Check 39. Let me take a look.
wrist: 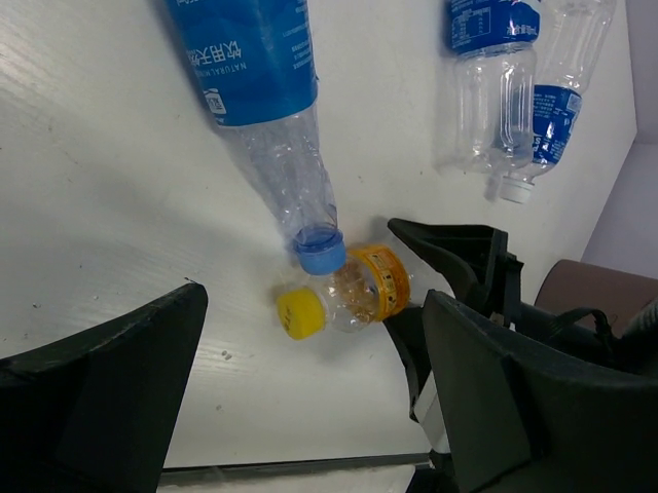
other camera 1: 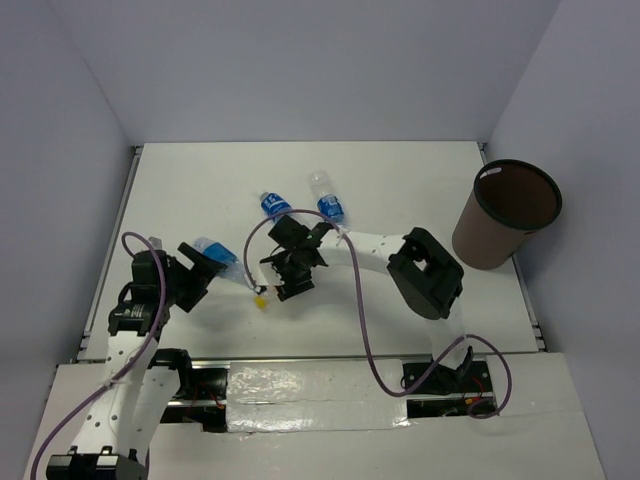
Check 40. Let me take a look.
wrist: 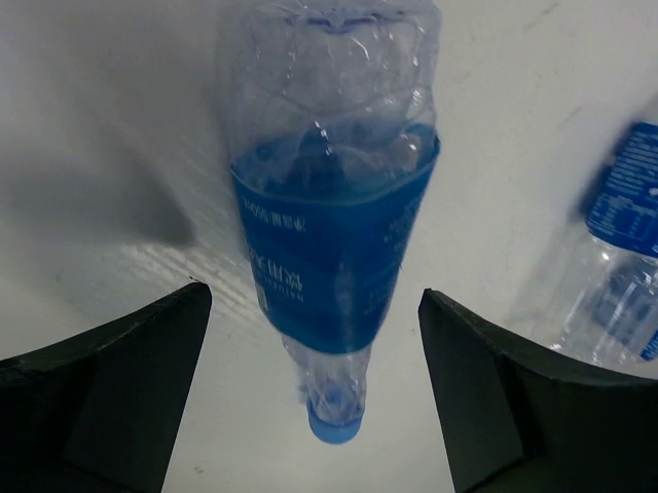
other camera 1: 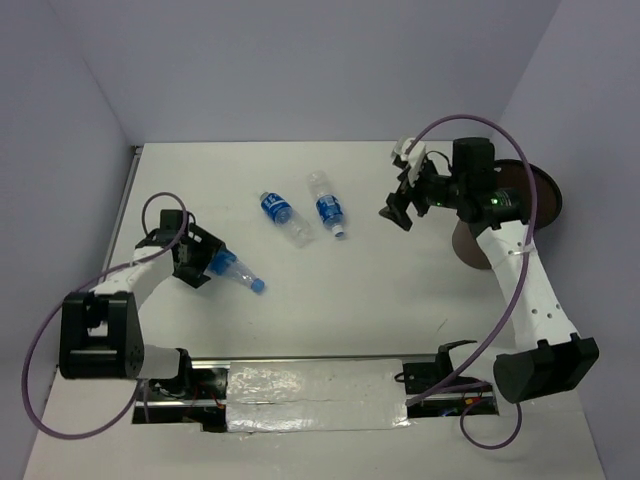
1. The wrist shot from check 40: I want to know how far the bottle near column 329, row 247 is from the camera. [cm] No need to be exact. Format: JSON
{"value_cm": 12}
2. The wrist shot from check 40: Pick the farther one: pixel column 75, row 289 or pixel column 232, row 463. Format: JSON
{"value": "pixel column 232, row 463"}
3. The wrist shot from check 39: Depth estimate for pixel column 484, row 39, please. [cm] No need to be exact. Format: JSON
{"value_cm": 29}
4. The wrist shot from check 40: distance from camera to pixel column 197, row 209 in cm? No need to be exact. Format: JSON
{"value_cm": 15}
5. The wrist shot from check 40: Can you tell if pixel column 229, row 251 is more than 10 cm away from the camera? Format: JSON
{"value": true}
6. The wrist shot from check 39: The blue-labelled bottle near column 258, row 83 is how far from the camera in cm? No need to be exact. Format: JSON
{"value_cm": 18}
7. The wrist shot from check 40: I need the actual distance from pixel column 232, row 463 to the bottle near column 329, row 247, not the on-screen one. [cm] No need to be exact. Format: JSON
{"value_cm": 21}
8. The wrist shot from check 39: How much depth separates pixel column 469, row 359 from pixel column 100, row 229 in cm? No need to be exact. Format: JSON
{"value_cm": 10}
